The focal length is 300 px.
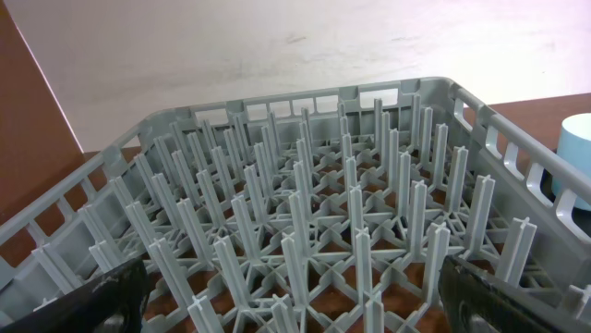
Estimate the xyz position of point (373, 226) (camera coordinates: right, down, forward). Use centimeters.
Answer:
(8.3, 6.3, 32.3)

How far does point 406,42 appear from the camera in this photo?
53.5cm

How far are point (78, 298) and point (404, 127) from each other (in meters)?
0.50

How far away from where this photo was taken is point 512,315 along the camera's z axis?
0.07m

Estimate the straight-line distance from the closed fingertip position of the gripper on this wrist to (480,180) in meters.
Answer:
0.22

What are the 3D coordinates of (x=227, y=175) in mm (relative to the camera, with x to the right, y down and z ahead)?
(-99, 12, 434)

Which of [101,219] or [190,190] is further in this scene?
[190,190]

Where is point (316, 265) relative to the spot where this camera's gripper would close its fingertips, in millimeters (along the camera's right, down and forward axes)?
(21, 61, 194)

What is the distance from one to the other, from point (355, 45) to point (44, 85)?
63.2 cm

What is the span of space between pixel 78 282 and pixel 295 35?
483mm

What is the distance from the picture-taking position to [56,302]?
0.216 feet

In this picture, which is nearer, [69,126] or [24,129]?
[24,129]

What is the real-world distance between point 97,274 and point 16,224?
0.311 ft

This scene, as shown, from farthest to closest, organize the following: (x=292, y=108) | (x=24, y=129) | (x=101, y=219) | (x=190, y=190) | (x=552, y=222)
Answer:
(x=24, y=129), (x=292, y=108), (x=190, y=190), (x=101, y=219), (x=552, y=222)

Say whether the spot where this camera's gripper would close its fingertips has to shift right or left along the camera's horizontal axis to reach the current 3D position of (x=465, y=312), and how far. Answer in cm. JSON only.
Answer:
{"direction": "right", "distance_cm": 4.8}

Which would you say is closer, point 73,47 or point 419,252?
point 419,252

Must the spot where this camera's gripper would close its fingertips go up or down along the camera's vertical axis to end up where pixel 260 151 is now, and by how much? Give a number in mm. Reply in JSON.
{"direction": "up", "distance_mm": 54}

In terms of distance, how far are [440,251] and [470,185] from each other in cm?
18.6

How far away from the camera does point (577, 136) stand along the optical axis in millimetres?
283

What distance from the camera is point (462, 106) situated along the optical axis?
0.40 m

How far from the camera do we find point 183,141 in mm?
543

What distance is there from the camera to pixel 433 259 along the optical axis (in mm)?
217

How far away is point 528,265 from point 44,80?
84.5 cm

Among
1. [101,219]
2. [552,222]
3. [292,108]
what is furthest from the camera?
[292,108]

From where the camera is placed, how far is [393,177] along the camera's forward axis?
0.38 metres

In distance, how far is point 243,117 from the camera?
516mm

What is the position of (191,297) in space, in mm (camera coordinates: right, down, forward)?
(-94, 117, 268)
